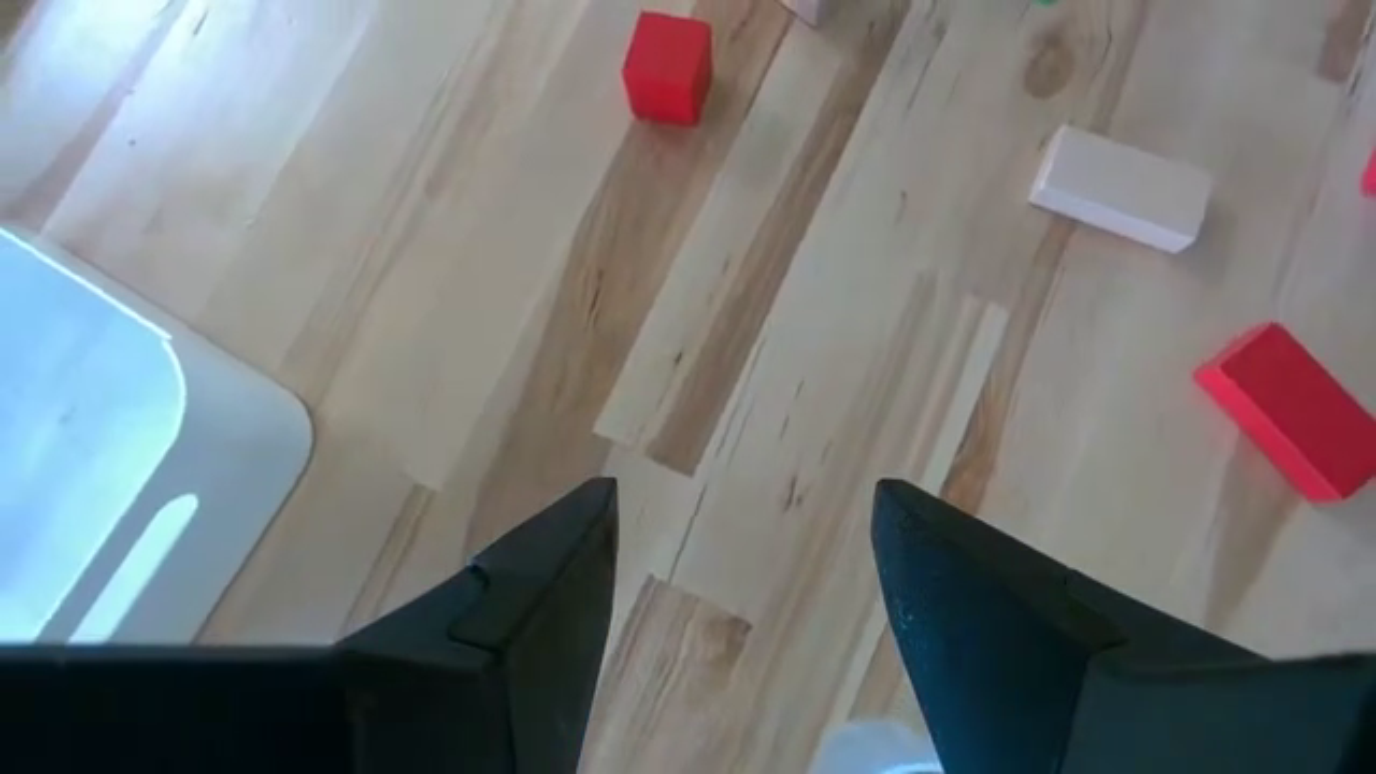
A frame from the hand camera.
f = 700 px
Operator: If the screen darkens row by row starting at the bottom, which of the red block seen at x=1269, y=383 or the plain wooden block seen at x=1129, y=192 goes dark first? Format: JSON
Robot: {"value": "the red block"}
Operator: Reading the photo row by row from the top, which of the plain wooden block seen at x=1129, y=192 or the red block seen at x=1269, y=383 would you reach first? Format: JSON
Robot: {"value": "the plain wooden block"}
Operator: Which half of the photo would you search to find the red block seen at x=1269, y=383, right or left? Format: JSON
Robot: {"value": "right"}
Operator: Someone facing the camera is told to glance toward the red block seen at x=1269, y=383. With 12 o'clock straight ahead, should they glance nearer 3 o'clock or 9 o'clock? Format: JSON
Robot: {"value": "9 o'clock"}
